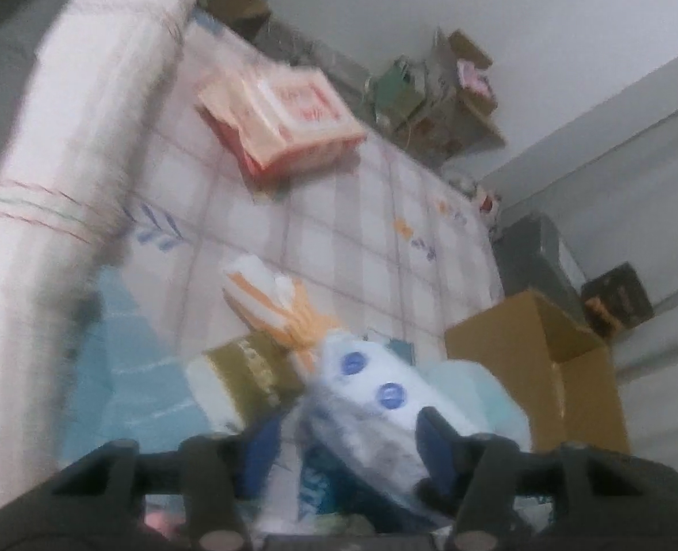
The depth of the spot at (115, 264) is 26 cm.
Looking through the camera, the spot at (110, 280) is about 21 cm away.
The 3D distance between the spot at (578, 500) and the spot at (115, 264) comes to 28 cm.
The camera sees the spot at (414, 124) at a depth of 170 cm.
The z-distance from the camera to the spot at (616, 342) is 129 cm.
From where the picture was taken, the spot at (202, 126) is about 37 cm away.
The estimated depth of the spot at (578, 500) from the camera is 6 cm.
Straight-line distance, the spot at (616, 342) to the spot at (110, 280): 156 cm.
